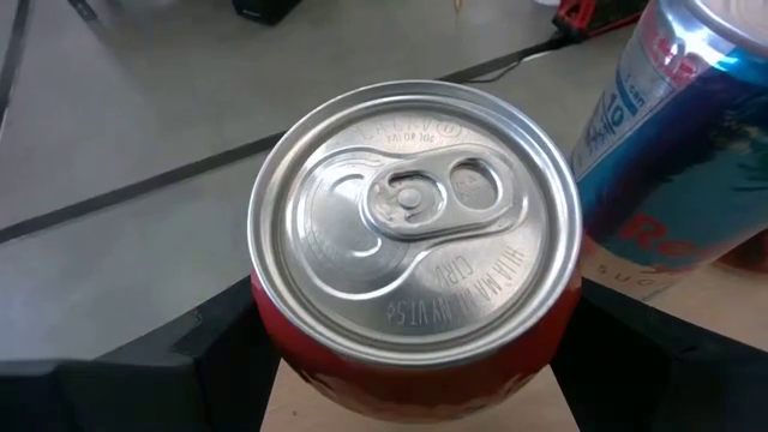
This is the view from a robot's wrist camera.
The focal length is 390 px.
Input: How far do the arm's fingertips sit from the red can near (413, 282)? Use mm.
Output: 46 mm
